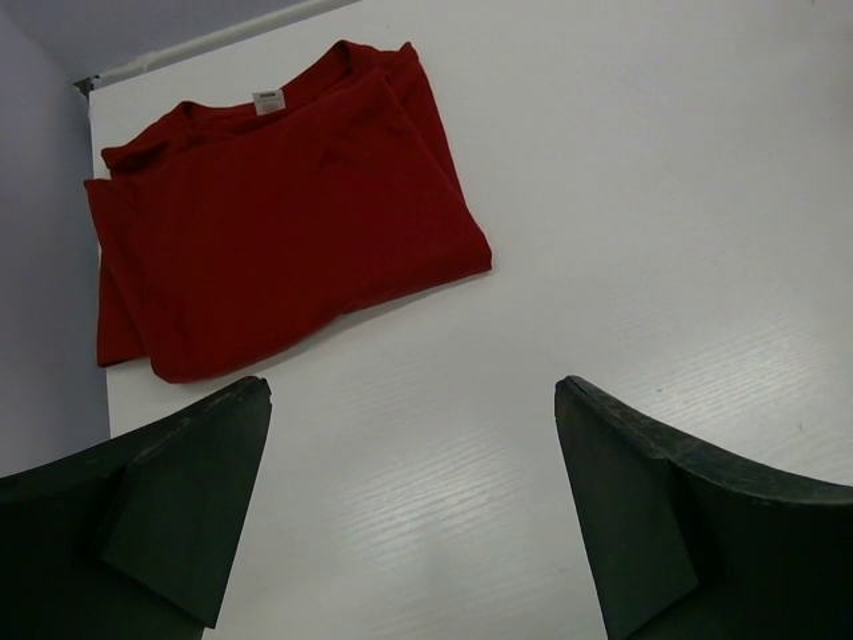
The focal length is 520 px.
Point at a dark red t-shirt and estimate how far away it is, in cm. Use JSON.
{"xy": [249, 227], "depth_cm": 39.0}
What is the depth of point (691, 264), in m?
0.36
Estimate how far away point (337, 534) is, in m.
0.32
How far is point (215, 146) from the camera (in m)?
0.42
